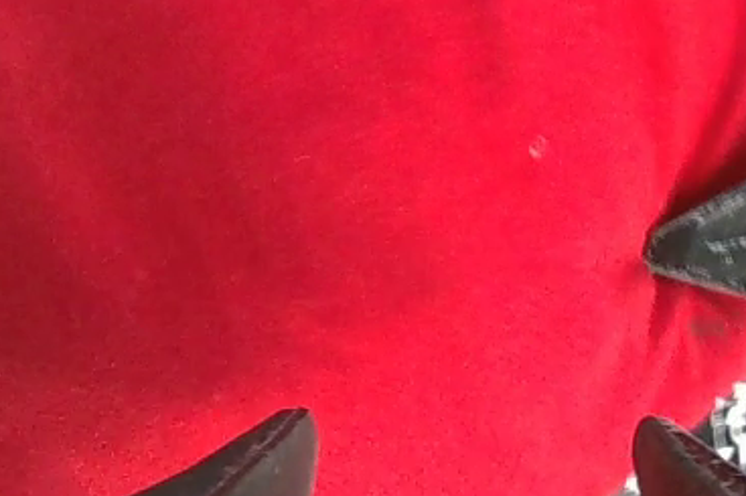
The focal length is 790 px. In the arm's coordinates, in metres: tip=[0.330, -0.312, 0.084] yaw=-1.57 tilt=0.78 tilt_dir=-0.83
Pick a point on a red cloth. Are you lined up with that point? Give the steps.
Red cloth: pixel (221, 136)
Spot straight below the gripper: (324, 337)
Error right in the image ≈ -0.021 m
Error up in the image ≈ 0.050 m
Image right, in the arm's axes = (cos(yaw), sin(yaw)) = (cos(-1.57), sin(-1.57)) = (0.001, -1.000)
Image up, in the arm's axes = (-sin(yaw), cos(yaw)) = (1.000, 0.001)
Move = error right × image right + error up × image up = -0.021 × (0.001, -1.000) + 0.050 × (1.000, 0.001) = (0.050, 0.021) m
Goal = tip + move = (0.330, -0.312) + (0.050, 0.021) = (0.380, -0.291) m
Distance to move = √(0.050² + 0.021²) = 0.054 m
Lined up (within 0.02 m)? 0.054 ≥ 0.02, so no
